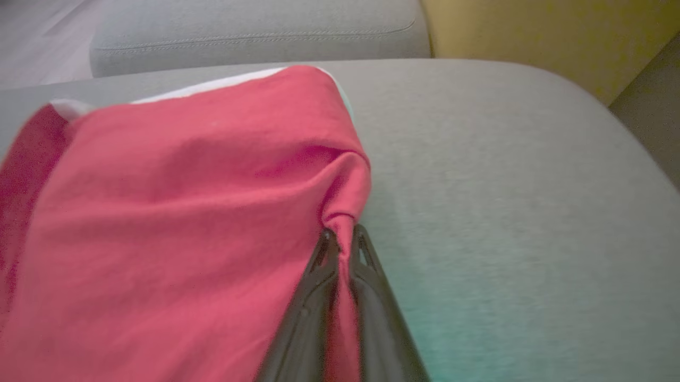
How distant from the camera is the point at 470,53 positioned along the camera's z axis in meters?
0.363

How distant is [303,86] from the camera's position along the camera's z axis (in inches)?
6.40

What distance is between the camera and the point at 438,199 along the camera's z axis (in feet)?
0.539

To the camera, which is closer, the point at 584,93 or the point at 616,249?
the point at 616,249

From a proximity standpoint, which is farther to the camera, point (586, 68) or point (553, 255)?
point (586, 68)

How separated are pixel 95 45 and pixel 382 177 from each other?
528 millimetres

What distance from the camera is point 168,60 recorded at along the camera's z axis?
1.250 feet

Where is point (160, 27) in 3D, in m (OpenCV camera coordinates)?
(-0.272, -0.279, 0.380)

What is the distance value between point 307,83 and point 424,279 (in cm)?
13.7

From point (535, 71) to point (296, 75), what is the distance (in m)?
0.274

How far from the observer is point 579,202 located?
167mm

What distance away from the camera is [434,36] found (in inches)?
16.47

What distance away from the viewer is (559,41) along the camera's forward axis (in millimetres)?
321

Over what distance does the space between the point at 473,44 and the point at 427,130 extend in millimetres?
260

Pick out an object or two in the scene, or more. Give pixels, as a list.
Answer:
- garment (175, 201)

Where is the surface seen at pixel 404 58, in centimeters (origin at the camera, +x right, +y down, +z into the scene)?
(9.6, -23.3, 39.1)

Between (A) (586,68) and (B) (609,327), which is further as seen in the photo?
(A) (586,68)

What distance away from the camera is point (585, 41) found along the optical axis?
32.0 centimetres
